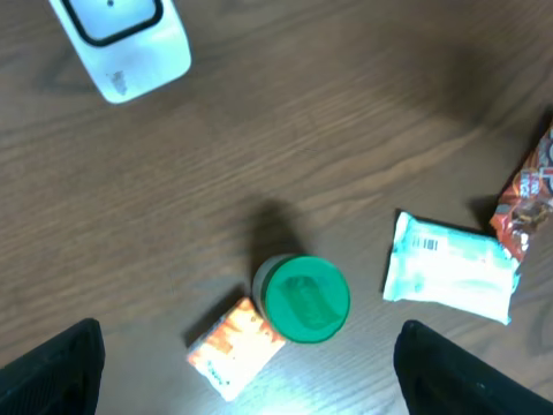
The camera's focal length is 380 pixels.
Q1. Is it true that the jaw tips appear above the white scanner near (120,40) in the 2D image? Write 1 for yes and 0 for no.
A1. 0.

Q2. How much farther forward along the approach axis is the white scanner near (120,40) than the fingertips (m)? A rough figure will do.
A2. Approx. 0.26m.

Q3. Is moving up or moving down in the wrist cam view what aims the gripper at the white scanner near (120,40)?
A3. Shift up, then it points at the white scanner near (120,40).

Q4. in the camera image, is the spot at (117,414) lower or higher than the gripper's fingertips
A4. In the camera image, the spot at (117,414) appears lower than the gripper's fingertips.

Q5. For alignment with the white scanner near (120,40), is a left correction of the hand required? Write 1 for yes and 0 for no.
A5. 1

